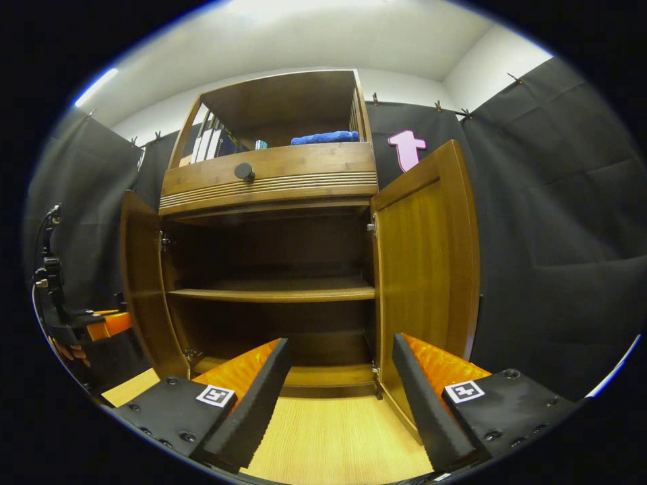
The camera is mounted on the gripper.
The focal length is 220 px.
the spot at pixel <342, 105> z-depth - 786 millimetres
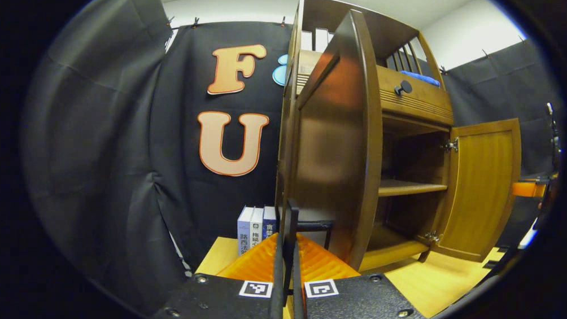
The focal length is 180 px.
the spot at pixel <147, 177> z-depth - 351 millimetres
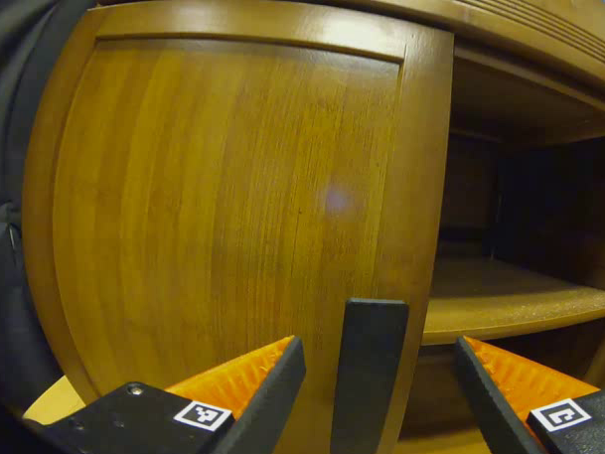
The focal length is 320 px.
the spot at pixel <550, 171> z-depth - 367 millimetres
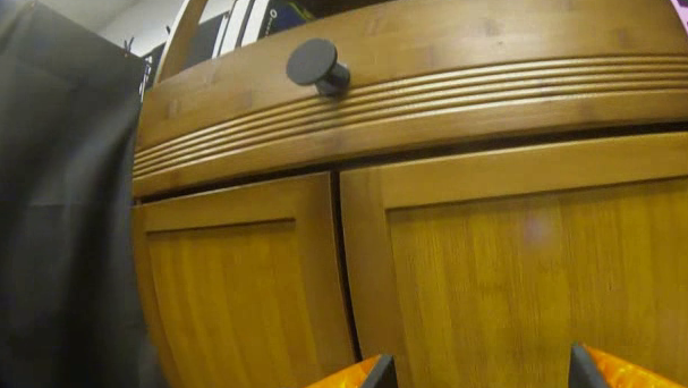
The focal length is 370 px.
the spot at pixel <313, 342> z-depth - 265 millimetres
